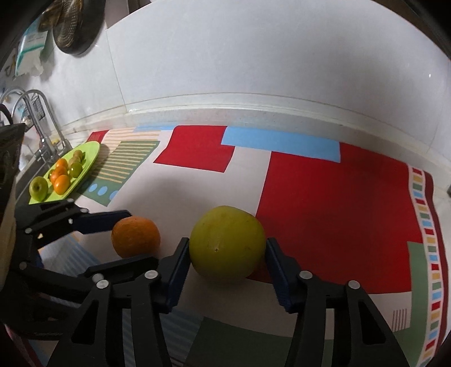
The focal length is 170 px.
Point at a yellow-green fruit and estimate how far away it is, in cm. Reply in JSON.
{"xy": [227, 240], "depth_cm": 9.1}
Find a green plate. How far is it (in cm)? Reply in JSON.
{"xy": [91, 148], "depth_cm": 26.2}
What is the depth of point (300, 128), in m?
0.205
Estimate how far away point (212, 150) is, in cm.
21.7
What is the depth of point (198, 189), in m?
0.181
